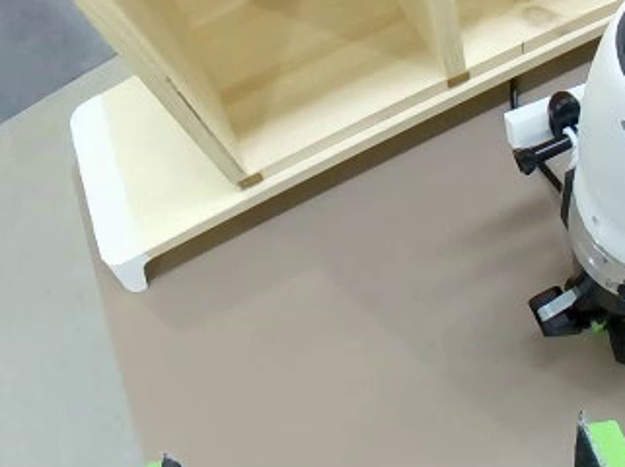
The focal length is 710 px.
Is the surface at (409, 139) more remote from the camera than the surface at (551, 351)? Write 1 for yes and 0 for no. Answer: 1
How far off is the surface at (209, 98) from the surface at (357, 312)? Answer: 21.4 cm
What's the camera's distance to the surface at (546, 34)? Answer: 55.5 cm
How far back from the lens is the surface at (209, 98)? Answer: 56.5 cm
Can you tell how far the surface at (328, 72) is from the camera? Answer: 59.6 cm
